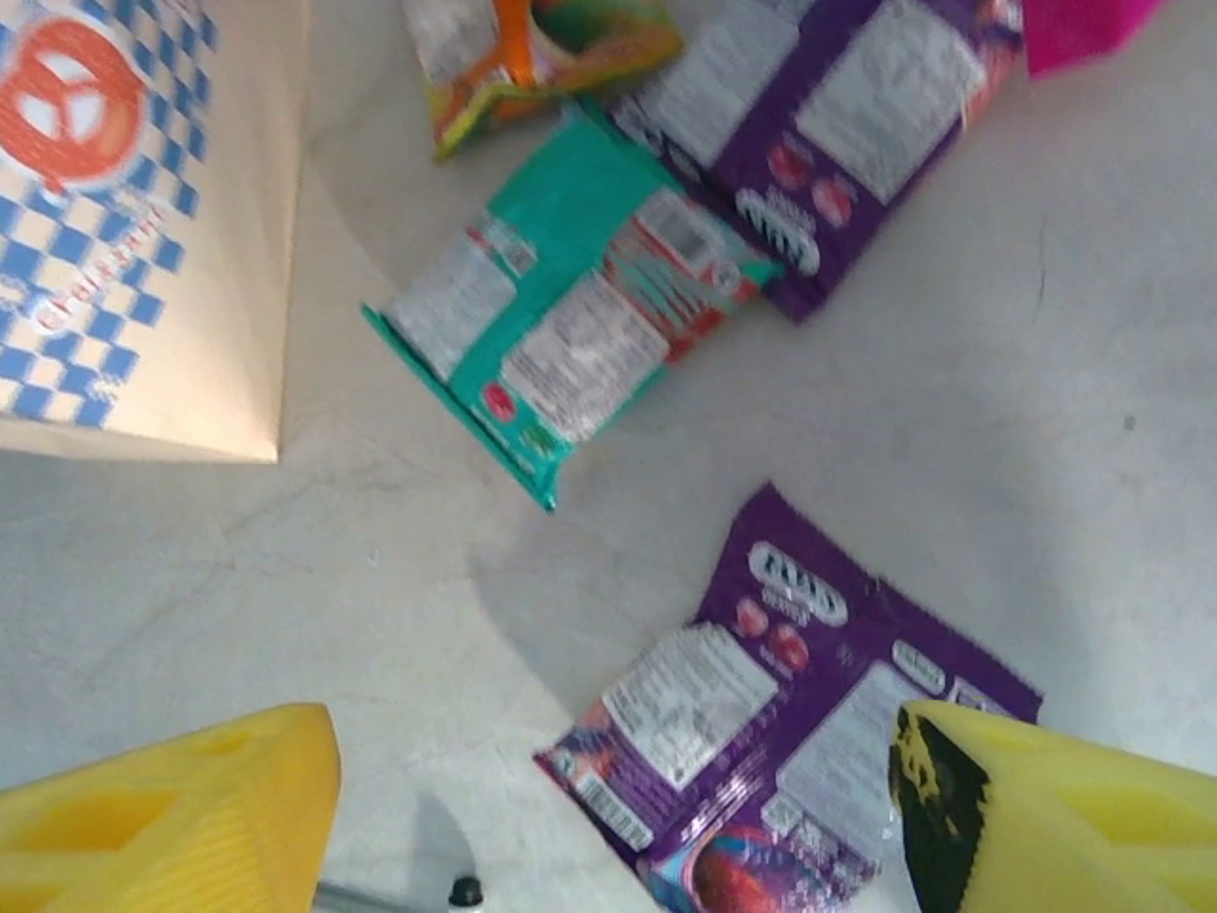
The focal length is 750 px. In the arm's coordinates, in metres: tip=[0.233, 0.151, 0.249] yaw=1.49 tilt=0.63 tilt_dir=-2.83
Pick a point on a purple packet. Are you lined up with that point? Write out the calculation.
Purple packet: pixel (799, 733)
Where the gripper would land, going straight down: (754, 605)
Offset right in the picture ≈ 0.016 m
Offset up in the picture ≈ -0.047 m
Picture right, in the arm's axes = (cos(yaw), sin(yaw)) = (cos(1.49), sin(1.49)) = (0.081, 0.997)
Picture up, in the arm's axes = (-sin(yaw), cos(yaw)) = (-0.997, 0.081)
Move = offset right × picture right + offset up × picture up = 0.016 × (0.081, 0.997) + (-0.047) × (-0.997, 0.081) = (0.048, 0.012) m
New position = tip + move = (0.233, 0.151) + (0.048, 0.012) = (0.281, 0.163) m
Distance to move = √(0.048² + 0.012²) = 0.049 m
Lined up (within 0.02 m)? 0.049 ≥ 0.02, so no
